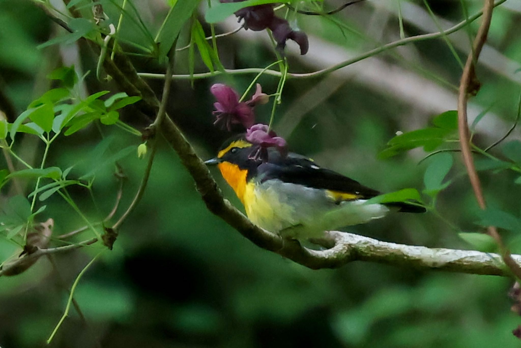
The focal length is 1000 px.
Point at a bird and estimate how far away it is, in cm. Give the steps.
Location: (296, 192)
Edge pixels: (204, 162), (424, 210)
Size in pixels = √((424 - 204)² + (210 - 162)²) = 225 px
Real size ≈ 13.0 cm
Depth = focal length × real size / size in pixels = 1000 × 13.0 / 225 = 57.8 cm
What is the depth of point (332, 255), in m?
0.502
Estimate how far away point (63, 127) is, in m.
0.373
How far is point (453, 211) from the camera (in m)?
0.796
